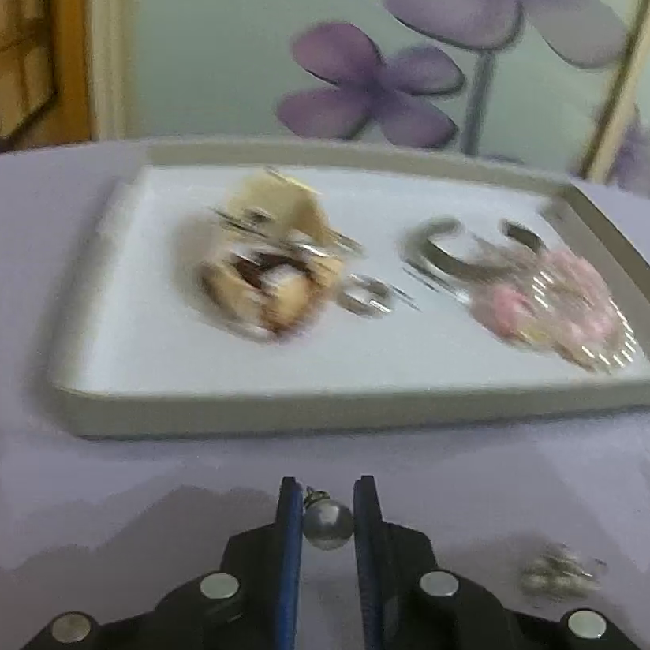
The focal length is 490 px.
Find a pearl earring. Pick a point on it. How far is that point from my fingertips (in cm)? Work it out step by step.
Where the fingertips would meet: at (327, 500), depth ≈ 13.1 cm
Pearl earring: at (326, 523), depth ≈ 12.0 cm
Forward = object depth - fingertip depth = 12.0 - 13.1 = -1.1 cm
Right of the fingertips ≈ 0.0 cm
Down from the fingertips ≈ 0.3 cm
Total distance = sqrt(forward^2 + right^2 + down^2) = sqrt((-1.1)^2 + 0.0^2 + 0.3^2) = 1.1 cm
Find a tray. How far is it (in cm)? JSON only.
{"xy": [378, 405], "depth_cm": 15.5}
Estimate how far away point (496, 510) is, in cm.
15.6
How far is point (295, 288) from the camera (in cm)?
18.5
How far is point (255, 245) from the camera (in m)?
0.201
